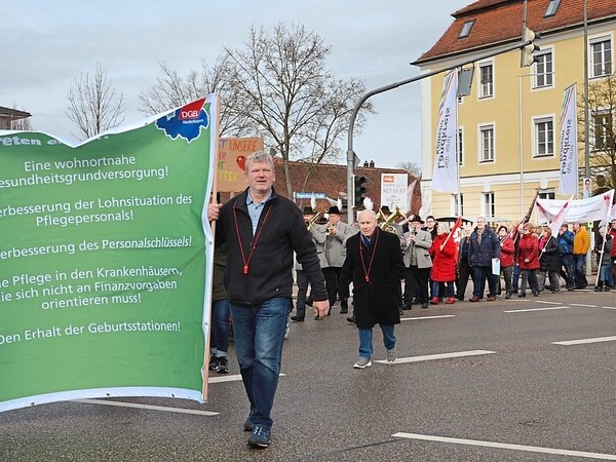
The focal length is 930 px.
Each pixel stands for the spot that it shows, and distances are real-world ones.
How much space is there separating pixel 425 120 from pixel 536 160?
26.0ft

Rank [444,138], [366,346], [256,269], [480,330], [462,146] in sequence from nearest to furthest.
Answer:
[256,269] < [366,346] < [480,330] < [444,138] < [462,146]

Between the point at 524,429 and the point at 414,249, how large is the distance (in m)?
11.6

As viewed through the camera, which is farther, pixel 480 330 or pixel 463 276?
pixel 463 276

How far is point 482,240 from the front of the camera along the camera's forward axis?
2086cm

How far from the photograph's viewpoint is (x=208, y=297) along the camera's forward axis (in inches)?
276

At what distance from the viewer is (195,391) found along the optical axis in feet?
23.1

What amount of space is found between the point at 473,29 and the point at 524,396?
45522 millimetres

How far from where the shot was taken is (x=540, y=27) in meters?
47.8

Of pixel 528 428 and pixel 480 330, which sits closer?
pixel 528 428

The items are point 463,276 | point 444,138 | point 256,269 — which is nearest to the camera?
point 256,269

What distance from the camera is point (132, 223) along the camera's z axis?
7.06 m

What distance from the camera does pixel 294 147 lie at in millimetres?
50379

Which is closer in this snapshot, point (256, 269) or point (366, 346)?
point (256, 269)

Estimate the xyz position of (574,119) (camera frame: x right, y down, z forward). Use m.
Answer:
(9.74, -4.08, 34.35)

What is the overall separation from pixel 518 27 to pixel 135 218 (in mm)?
44653

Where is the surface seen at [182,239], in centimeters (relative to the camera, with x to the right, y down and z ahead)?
(-96, 7, 706)

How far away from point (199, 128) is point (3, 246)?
5.62ft

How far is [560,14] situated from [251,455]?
4485cm

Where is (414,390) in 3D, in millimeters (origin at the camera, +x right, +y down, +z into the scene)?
(992, 1492, 8719)

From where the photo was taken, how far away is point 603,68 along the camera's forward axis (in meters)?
44.9

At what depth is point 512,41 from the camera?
1929 inches

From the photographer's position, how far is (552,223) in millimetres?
24673
